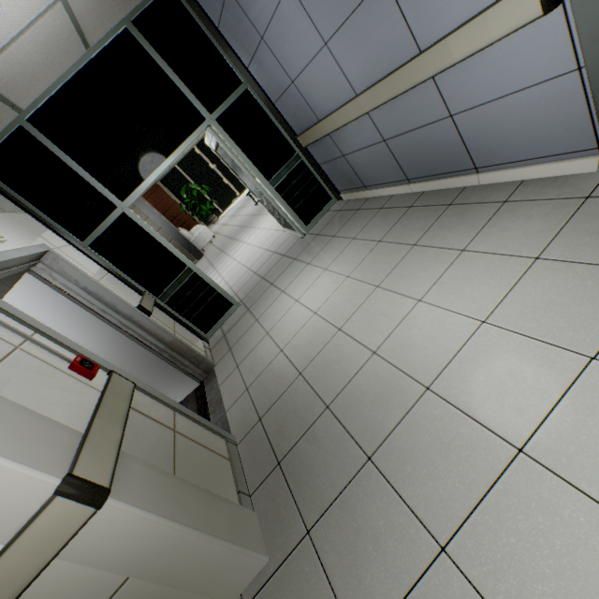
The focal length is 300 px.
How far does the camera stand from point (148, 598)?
1.44 meters

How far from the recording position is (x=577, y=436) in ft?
3.73

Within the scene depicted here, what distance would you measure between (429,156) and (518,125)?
83 cm

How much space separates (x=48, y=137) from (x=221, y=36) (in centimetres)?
232

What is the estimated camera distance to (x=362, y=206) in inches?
157

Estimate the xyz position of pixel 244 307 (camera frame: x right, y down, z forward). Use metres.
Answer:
(-0.82, 0.12, 4.48)

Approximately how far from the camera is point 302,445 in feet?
6.57

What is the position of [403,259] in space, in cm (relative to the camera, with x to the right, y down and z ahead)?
(91, -35, 261)

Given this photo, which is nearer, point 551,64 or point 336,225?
point 551,64

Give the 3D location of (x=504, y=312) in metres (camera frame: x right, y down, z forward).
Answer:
(1.14, 0.07, 1.67)

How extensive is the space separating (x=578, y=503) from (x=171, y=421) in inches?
83.9

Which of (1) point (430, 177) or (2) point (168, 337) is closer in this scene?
(1) point (430, 177)

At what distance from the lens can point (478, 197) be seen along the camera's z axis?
248 cm

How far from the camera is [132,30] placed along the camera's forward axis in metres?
3.41

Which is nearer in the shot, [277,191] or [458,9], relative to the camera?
[458,9]

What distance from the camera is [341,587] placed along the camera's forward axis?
1330 mm

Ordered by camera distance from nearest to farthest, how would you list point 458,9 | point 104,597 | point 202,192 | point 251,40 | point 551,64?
point 104,597 → point 551,64 → point 458,9 → point 251,40 → point 202,192

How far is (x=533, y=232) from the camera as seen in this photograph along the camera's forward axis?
74.4 inches

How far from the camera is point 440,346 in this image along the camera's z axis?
5.89 ft

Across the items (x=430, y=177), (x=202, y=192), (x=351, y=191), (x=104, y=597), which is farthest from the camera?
(x=202, y=192)

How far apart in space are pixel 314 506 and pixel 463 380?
1.07m

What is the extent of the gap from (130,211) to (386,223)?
10.4 ft

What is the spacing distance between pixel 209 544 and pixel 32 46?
4135 millimetres
